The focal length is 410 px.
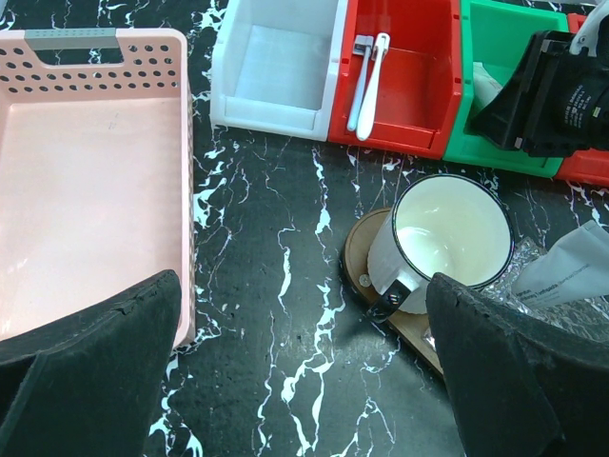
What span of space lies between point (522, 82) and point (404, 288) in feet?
0.695

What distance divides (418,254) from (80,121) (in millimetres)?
371

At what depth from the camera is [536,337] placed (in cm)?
8.4

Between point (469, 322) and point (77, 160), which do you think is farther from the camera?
point (77, 160)

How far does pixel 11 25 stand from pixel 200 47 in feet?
0.721

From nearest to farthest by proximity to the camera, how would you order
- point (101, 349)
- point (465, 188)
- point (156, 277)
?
point (101, 349) → point (156, 277) → point (465, 188)

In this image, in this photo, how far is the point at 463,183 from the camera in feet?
0.996

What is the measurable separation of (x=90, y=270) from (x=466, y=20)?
1.484ft

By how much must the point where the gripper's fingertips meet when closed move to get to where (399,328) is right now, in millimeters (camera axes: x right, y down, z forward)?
(82, 67, 201)

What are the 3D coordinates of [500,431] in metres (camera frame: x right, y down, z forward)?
(0.045, 0.046, 0.092)

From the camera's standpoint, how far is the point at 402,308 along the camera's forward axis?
1.117ft

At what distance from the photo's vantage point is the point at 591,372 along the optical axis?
0.062 meters

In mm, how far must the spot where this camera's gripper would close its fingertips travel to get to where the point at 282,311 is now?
235

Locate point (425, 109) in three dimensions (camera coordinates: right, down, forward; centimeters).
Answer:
(14.0, -13.6, 47.1)

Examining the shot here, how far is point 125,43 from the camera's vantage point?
38.6cm

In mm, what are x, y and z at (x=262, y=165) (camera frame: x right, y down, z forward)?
(-44, -66, 435)

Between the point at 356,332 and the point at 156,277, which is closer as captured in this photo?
the point at 156,277

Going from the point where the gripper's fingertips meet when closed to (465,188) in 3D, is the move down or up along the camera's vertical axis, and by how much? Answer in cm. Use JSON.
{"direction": "up", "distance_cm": 4.8}

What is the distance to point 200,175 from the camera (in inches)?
16.70

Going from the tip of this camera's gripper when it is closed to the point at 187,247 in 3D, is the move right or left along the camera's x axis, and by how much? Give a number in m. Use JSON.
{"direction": "left", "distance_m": 0.087}

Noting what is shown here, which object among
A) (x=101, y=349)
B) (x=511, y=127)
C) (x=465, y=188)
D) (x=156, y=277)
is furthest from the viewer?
(x=511, y=127)

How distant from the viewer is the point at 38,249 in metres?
0.380

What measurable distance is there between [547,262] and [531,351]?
20.9 cm

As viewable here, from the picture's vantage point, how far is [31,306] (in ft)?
1.181

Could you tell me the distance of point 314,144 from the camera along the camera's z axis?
1.475 feet

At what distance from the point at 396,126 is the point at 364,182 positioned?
0.065 metres

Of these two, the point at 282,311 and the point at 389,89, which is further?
the point at 389,89
